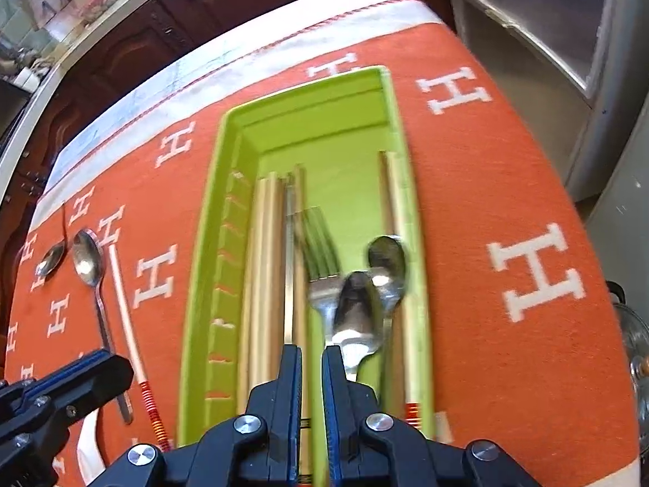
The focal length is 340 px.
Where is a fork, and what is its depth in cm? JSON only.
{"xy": [313, 237], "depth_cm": 20.9}
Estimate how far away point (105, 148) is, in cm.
40.4
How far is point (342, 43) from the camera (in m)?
0.28
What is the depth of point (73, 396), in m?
0.11
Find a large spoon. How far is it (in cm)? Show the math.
Location: (359, 307)
Endpoints: (333, 325), (382, 326)
Span in pixels = sqrt((382 - 333)^2 + (326 - 325)^2) = 49 px
Actual span ≈ 2.5 cm
Distance = focal length * actual span / span in pixels = 340 * 2.5 / 49 = 17.3 cm
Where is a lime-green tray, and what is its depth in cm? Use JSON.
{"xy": [332, 127], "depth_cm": 23.0}
